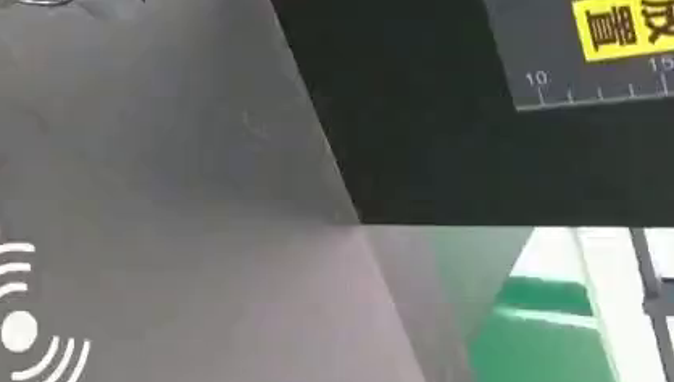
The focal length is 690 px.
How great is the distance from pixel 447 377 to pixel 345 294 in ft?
0.384

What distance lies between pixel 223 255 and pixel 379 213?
0.096 m

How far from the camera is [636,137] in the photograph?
26.8 cm

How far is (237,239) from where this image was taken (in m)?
0.295

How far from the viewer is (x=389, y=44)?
0.295 meters

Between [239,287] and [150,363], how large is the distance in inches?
2.13

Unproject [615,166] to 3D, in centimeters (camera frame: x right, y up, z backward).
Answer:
(10.3, 1.0, -27.8)

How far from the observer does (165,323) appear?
262 mm

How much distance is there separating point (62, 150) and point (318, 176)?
141mm

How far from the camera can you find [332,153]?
34.8cm

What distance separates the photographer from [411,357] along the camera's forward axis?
0.405 meters

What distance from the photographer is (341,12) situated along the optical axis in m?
0.299

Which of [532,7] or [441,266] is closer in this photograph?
[532,7]

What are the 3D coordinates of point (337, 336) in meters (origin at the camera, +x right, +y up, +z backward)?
(-0.001, -0.071, -0.350)

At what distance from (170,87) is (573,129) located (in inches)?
6.13

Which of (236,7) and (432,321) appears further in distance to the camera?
(432,321)

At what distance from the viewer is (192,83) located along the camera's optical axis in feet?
0.908

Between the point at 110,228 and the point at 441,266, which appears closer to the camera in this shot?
the point at 110,228

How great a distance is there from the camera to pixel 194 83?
10.93 inches

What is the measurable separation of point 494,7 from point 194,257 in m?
0.150

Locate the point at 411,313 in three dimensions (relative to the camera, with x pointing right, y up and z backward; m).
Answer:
(0.040, -0.069, -0.408)
